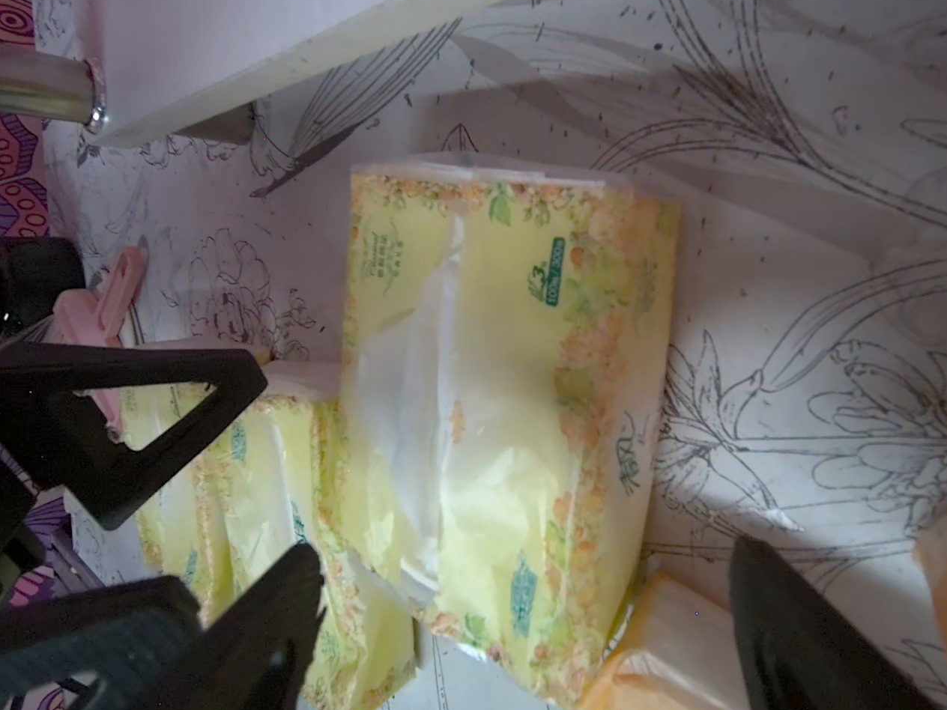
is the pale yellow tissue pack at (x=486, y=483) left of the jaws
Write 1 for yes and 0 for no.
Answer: 1
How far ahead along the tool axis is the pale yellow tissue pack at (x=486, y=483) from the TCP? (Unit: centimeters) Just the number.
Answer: 3.3
